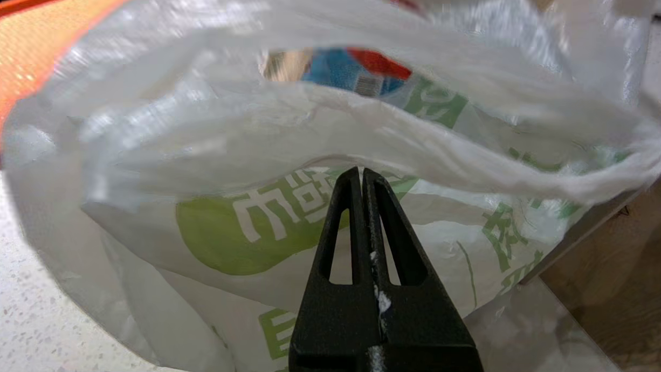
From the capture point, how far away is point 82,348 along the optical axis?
267mm

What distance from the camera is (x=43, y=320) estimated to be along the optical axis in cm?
28.5

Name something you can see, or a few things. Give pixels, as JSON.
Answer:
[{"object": "blue-and-red pack", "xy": [351, 71]}]

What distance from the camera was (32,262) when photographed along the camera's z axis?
1.043ft

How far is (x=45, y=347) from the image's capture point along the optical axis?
0.272 metres
